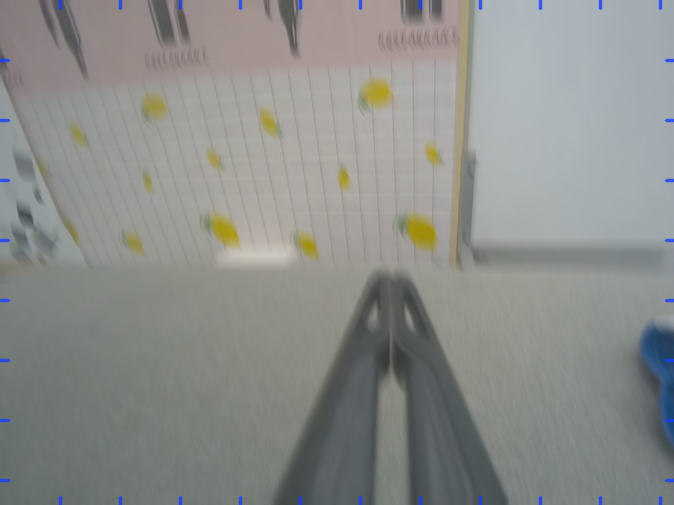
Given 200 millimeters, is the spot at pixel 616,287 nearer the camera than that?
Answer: Nope.
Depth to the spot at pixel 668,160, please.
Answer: 790 millimeters.
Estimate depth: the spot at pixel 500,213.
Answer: 970 millimeters.
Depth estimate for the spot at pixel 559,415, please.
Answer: 219 millimeters.
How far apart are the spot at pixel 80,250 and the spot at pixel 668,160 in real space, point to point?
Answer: 1808 millimeters.
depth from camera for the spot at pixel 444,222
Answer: 875 millimeters.
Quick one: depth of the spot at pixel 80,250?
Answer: 1266 millimeters.
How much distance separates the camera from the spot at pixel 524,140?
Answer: 865 millimeters.
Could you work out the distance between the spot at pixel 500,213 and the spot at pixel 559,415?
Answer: 851 millimeters.
